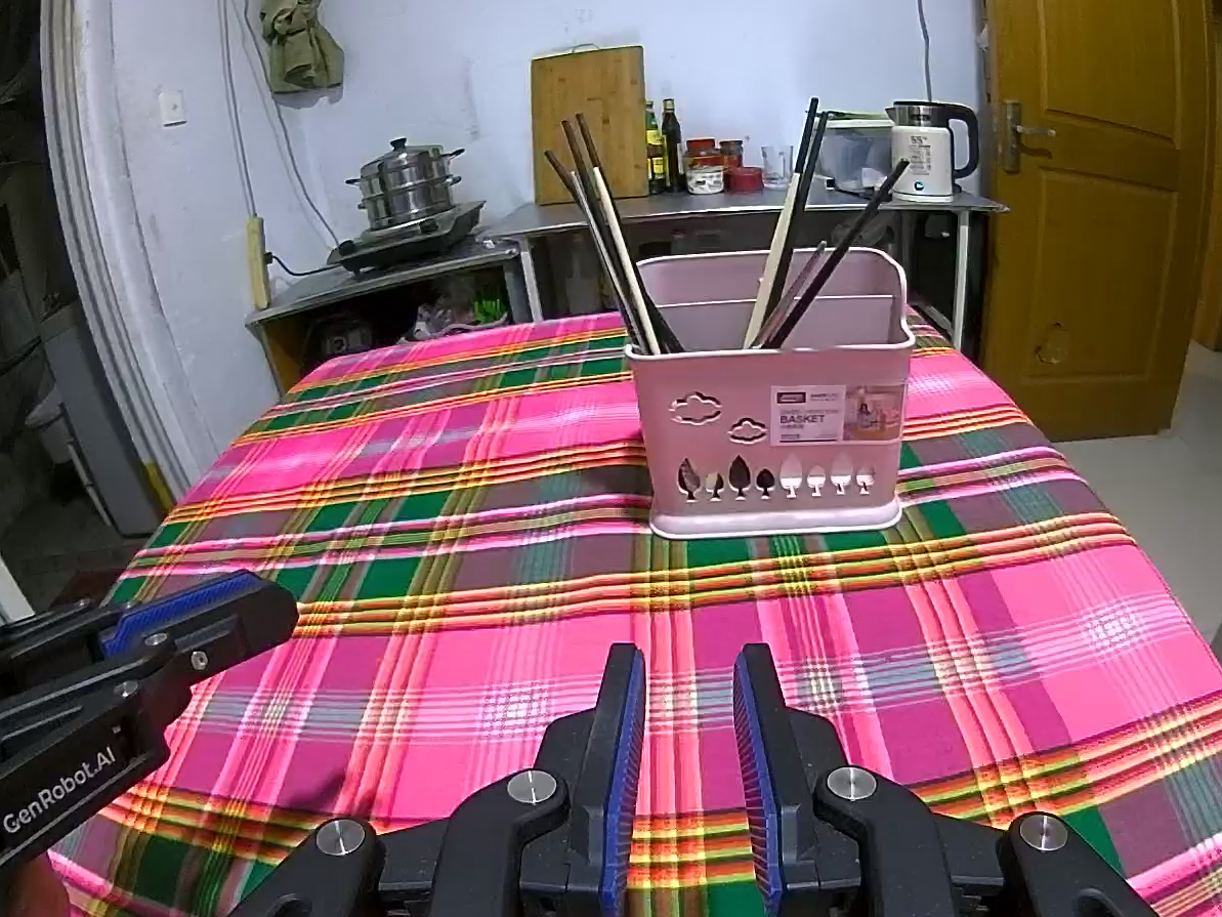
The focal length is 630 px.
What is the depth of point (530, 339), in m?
0.687
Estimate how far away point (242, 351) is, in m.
1.259
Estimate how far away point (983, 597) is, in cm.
29.7
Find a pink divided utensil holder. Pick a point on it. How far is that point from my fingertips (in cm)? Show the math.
Where the fingertips would meet: pixel (689, 683), depth ~ 12.9 cm
Pink divided utensil holder: pixel (792, 436), depth ~ 32.7 cm
Ahead = object depth - fingertip depth = 32.7 - 12.9 = 19.8 cm
Right of the fingertips ~ 5.6 cm
Down from the fingertips ~ -7.4 cm
Distance = sqrt(ahead**2 + right**2 + down**2) = sqrt(19.8**2 + 5.6**2 + (-7.4)**2) = 21.9 cm
